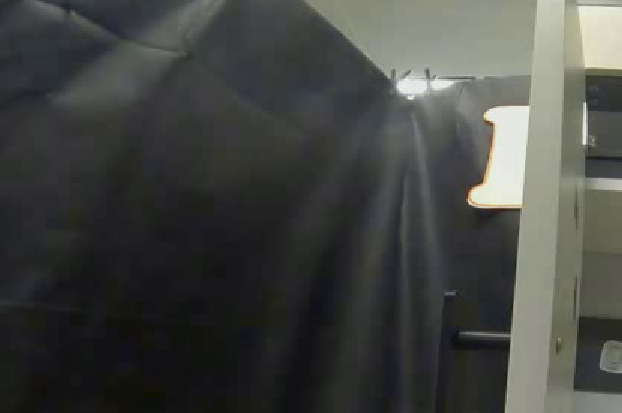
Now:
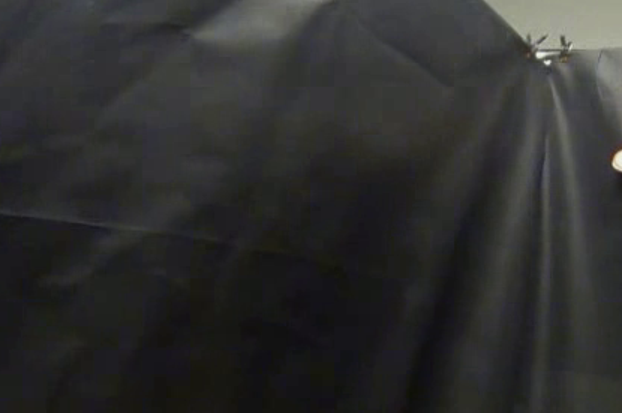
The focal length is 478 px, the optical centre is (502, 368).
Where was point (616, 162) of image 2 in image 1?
[471, 198]
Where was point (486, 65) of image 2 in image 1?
[344, 107]
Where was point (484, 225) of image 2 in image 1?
[339, 269]
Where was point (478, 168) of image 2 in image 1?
[332, 212]
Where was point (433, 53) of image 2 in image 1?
[288, 100]
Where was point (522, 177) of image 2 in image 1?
[376, 218]
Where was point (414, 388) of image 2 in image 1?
out of view
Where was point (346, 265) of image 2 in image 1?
[201, 322]
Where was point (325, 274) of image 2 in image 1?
[182, 333]
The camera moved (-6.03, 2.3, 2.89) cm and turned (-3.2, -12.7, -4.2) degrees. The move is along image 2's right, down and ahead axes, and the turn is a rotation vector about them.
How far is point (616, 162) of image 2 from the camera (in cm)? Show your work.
In image 1: (471, 198)
Lens distortion: too large to triangulate
Depth by eye ≈ 80.4 cm
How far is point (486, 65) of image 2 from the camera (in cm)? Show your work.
In image 1: (344, 107)
Lens distortion: too large to triangulate
Depth by eye ≈ 72.1 cm
